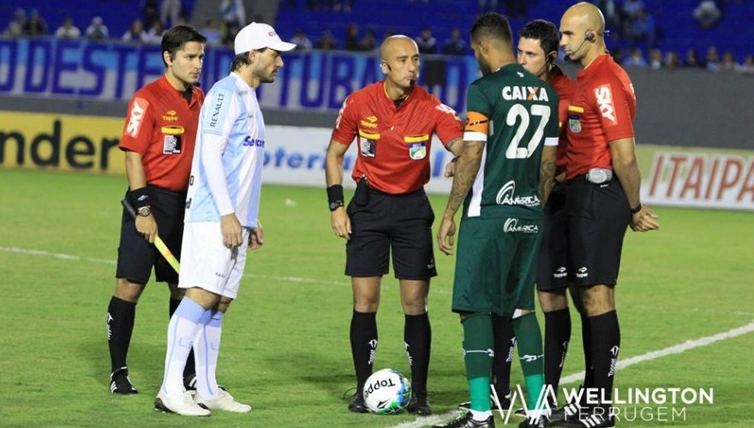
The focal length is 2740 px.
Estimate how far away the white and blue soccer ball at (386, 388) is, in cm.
1563.0
